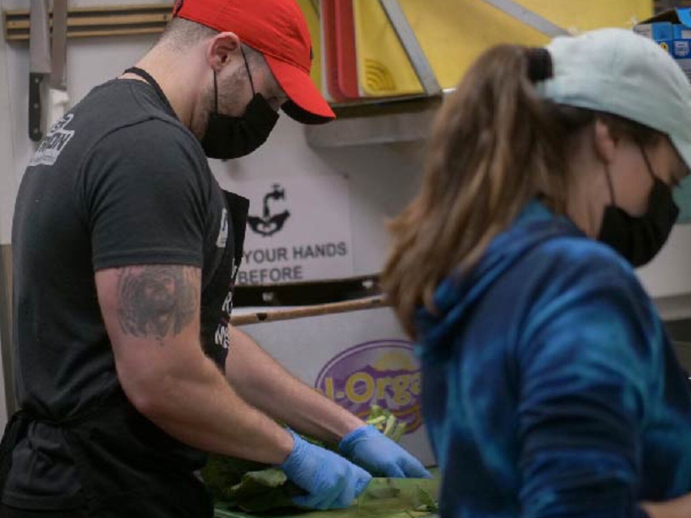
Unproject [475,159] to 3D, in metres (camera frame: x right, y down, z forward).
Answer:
(0.13, -0.10, 1.37)

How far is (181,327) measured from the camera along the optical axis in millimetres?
2000

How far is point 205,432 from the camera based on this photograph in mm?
2108

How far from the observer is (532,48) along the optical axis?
143cm

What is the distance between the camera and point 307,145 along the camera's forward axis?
3.16 meters

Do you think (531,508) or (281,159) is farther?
(281,159)

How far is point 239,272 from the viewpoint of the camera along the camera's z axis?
3061mm

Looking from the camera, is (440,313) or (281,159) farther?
(281,159)

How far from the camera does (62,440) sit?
209cm

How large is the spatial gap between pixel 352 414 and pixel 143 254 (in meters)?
0.86

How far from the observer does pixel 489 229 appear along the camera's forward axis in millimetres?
1340

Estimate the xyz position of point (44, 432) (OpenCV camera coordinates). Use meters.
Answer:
(-0.45, 0.26, 2.13)

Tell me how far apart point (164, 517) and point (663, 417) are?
995 millimetres

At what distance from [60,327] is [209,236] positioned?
252 millimetres

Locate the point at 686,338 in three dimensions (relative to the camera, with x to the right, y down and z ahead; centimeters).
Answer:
(82, 19, 340)

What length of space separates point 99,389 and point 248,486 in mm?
514

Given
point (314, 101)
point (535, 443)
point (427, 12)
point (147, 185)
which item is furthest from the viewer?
point (427, 12)

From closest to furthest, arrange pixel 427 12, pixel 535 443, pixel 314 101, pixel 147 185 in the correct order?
pixel 535 443 → pixel 147 185 → pixel 314 101 → pixel 427 12

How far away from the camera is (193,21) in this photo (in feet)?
7.52

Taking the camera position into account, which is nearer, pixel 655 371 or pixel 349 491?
pixel 655 371

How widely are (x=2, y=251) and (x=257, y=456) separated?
96 centimetres

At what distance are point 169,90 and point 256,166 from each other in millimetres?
886

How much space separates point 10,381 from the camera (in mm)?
3009
